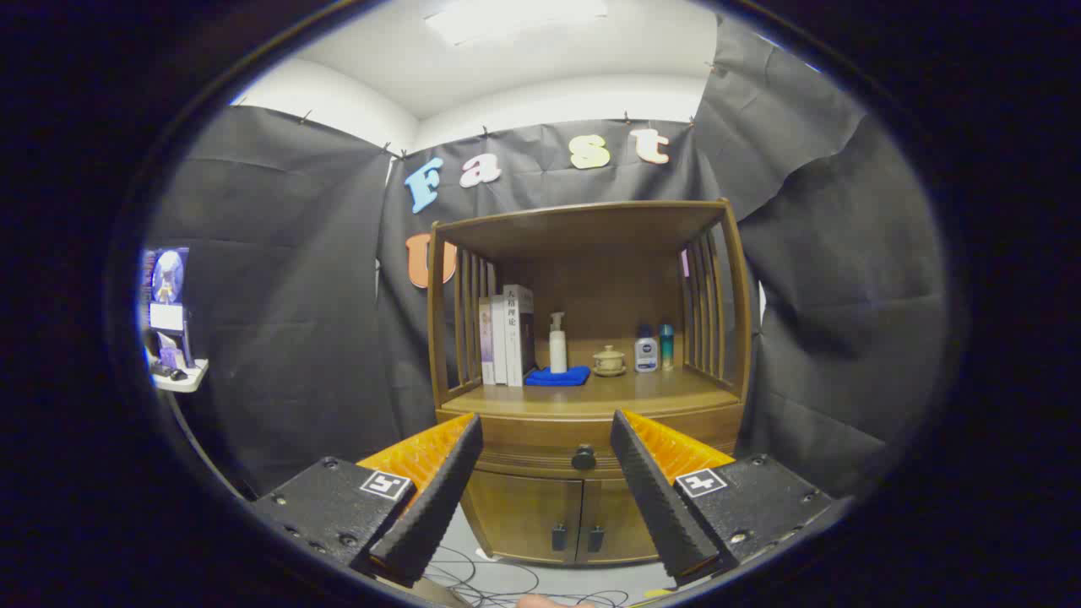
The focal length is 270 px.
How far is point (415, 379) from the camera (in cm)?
114.4
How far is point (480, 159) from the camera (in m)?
1.21
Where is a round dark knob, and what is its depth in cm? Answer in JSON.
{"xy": [583, 461], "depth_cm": 34.0}
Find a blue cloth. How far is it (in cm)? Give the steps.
Pixel: (542, 378)
Edges: (529, 375), (589, 375)
Size in the image = 589 - 529 = 60 px
Actual size ≈ 14.2 cm
Distance = focal length × actual size / size in the image = 270 × 14.2 / 60 = 63.9 cm
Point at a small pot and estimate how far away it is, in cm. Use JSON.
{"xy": [610, 366], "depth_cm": 65.3}
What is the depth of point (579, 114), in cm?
124.1
